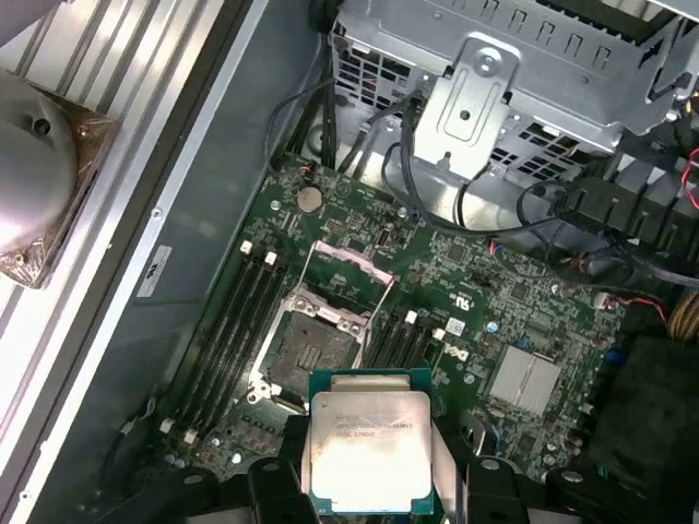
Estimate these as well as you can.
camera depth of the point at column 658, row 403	27.0 cm.
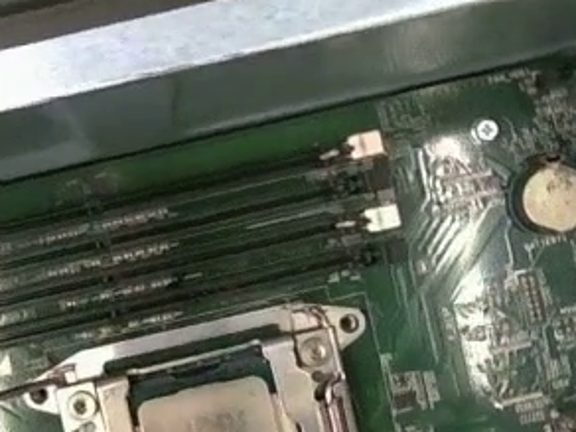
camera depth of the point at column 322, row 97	21.8 cm.
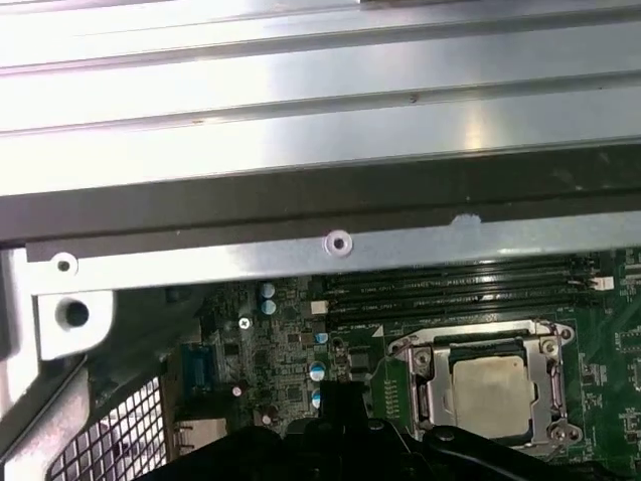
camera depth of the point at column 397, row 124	25.0 cm.
